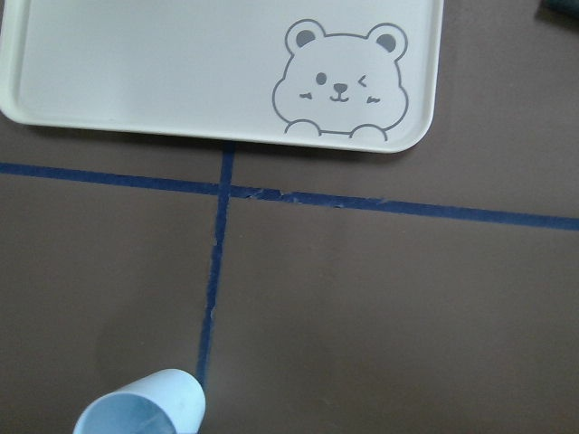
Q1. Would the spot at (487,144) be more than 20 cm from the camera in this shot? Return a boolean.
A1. true

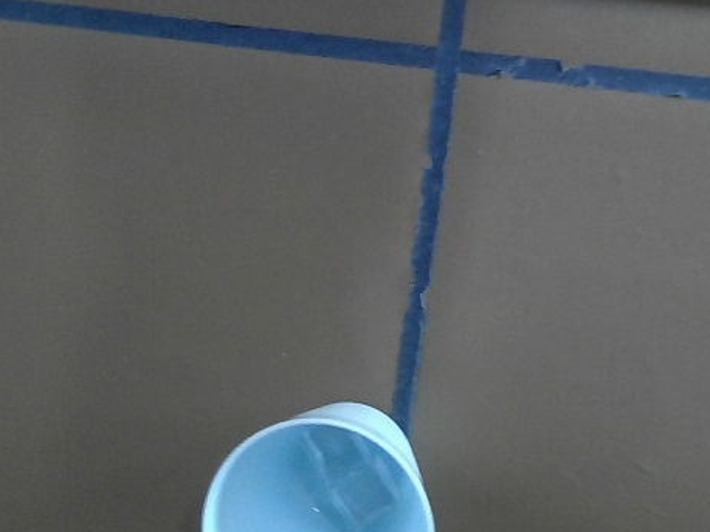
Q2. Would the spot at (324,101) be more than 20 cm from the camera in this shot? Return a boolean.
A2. true

